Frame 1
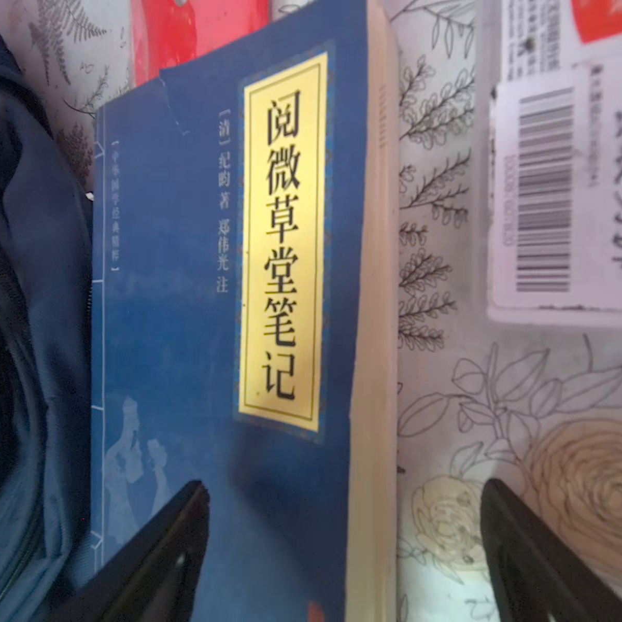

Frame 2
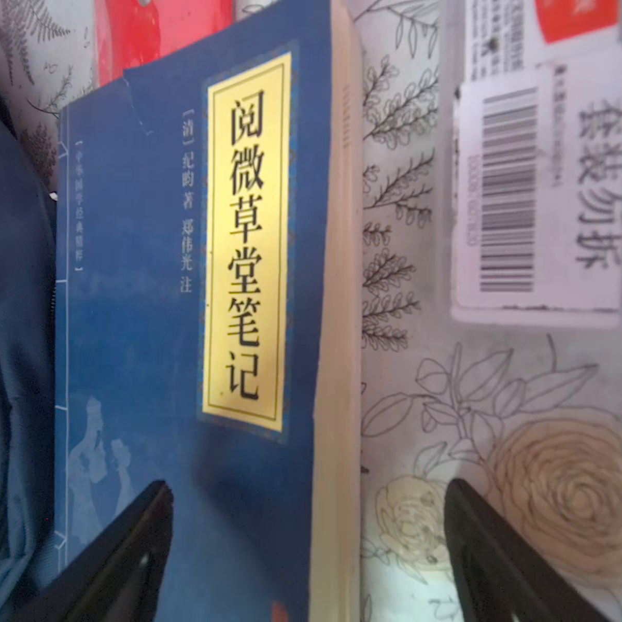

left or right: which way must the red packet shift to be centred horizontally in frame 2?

right

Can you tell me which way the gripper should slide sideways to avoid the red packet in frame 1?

right

